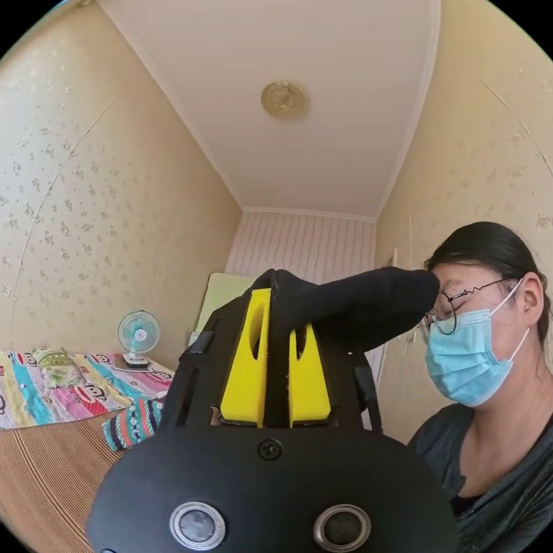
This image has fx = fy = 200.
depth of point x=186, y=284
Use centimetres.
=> 281.7
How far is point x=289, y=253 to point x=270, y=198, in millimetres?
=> 1174
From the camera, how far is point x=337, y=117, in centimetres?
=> 195.5
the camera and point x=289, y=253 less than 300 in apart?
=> Yes.
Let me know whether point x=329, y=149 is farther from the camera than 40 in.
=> Yes.
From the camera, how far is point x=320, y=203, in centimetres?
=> 370.8
